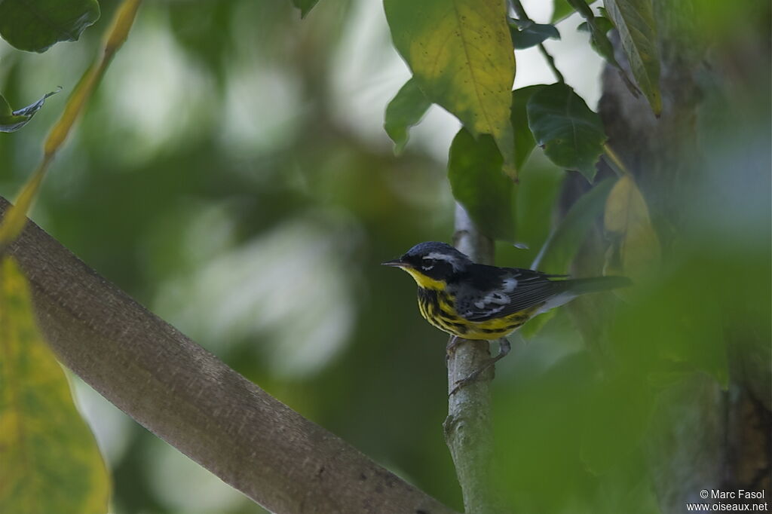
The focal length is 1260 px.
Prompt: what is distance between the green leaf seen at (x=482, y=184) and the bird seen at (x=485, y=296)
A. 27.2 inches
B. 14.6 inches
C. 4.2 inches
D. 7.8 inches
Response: D.

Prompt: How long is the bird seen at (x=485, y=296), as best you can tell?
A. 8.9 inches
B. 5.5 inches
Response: B.

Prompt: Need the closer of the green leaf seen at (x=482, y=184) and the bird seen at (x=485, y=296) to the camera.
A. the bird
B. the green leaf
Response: B.

